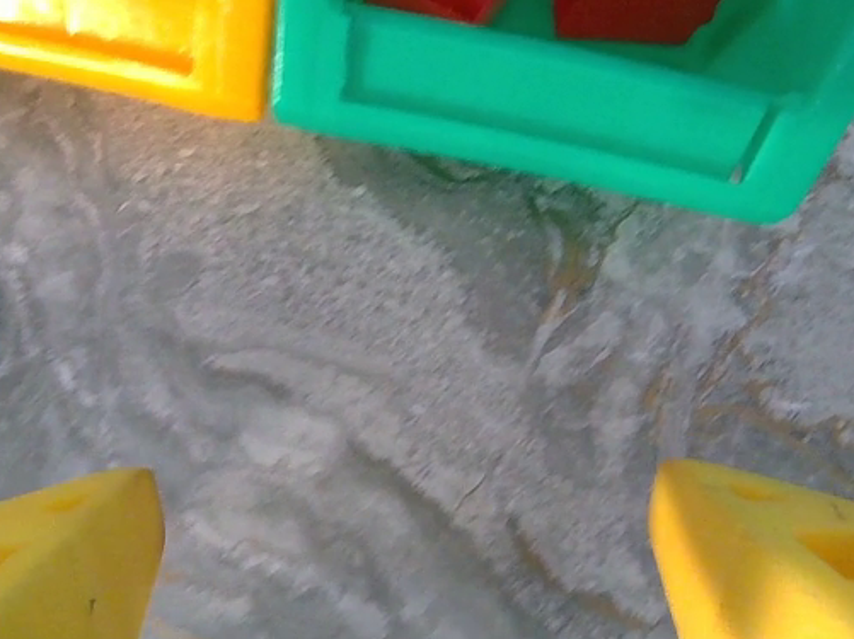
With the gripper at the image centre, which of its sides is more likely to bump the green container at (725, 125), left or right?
right
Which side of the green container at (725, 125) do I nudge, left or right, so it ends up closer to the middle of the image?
right
